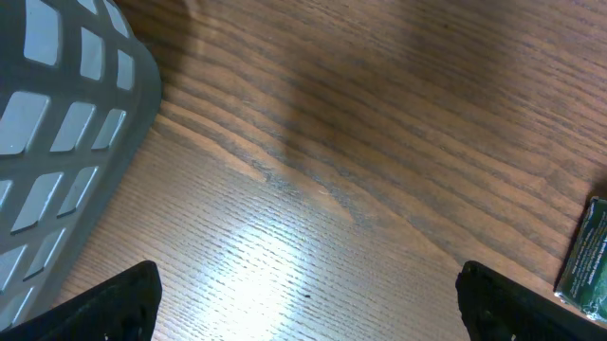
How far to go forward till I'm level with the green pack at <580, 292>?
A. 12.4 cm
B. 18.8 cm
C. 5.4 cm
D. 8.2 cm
C.
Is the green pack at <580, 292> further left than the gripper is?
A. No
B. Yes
A.
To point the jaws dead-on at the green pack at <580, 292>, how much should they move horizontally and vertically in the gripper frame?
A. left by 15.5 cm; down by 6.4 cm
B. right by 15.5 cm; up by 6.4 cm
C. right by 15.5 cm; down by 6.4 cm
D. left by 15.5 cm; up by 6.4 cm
C.
